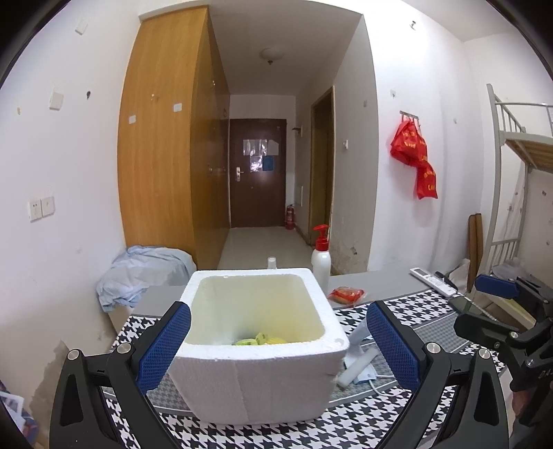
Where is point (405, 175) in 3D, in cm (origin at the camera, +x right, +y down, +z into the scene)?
(96.0, -48.5, 134.5)

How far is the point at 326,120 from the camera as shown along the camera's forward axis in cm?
239.1

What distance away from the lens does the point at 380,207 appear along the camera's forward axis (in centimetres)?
140.0

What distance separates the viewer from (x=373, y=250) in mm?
1498

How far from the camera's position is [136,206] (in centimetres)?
127.0

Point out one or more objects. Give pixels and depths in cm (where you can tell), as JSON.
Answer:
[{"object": "white foam tube", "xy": [355, 370], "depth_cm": 28.4}, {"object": "white foam box", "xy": [259, 362], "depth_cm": 15.9}, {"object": "yellow foam net", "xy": [275, 340]}, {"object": "green packet", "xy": [249, 342]}, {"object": "face mask", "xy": [361, 333], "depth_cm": 32.0}]

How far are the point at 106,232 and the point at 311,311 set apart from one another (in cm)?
144.5

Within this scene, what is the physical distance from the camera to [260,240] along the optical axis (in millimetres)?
3308

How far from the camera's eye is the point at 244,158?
363.8 cm

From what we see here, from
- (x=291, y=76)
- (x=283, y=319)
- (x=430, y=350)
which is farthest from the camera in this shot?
(x=291, y=76)

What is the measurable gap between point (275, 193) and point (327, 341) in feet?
12.701

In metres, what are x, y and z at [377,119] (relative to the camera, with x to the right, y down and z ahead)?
(0.705, -0.853, 1.210)

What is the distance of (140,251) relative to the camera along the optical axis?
1292 millimetres

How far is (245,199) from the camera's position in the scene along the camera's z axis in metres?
3.879

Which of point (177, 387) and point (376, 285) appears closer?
point (177, 387)

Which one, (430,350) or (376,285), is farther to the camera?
(376,285)

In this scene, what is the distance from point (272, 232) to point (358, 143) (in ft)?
7.902

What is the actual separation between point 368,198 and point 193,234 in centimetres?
130.5
